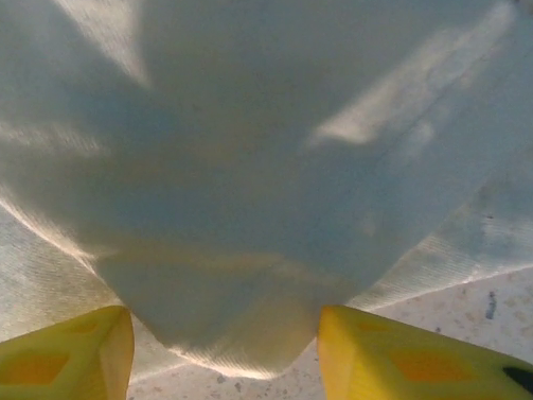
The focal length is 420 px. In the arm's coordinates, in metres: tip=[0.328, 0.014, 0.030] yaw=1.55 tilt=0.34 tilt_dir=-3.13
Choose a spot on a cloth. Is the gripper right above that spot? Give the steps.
Cloth: pixel (228, 231)
Where the gripper would land: (225, 323)
Error right in the picture ≈ 0.002 m
Error up in the picture ≈ 0.021 m
Picture right, in the arm's axes = (cos(yaw), sin(yaw)) = (cos(1.55), sin(1.55)) = (0.021, 1.000)
Picture up, in the arm's axes = (-sin(yaw), cos(yaw)) = (-1.000, 0.021)
Move = error right × picture right + error up × picture up = 0.002 × (0.021, 1.000) + 0.021 × (-1.000, 0.021) = (-0.021, 0.002) m
New position = tip + move = (0.328, 0.014) + (-0.021, 0.002) = (0.307, 0.016) m
Length of the move = √((-0.021)² + 0.002²) = 0.021 m
Lined up (within 0.02 m)? 0.021 ≥ 0.02, so no
